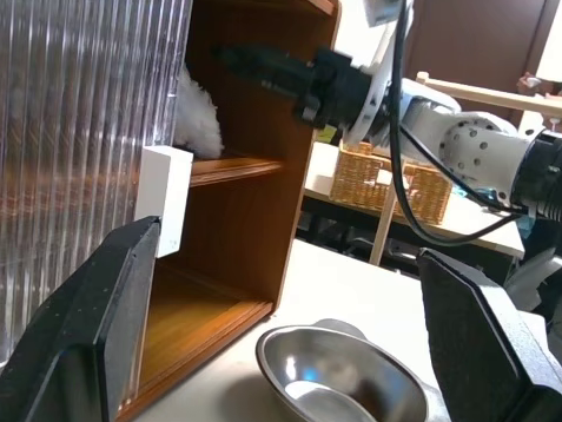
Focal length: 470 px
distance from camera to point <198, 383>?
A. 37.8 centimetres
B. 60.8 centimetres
A
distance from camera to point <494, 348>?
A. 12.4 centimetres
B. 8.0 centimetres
B
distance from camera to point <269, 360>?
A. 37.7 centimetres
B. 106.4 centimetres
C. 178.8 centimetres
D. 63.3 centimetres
A
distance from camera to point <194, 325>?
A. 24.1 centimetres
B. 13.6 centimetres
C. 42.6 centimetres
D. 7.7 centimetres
C
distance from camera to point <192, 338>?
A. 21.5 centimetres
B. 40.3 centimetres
B
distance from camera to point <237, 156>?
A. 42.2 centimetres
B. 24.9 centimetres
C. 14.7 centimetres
A
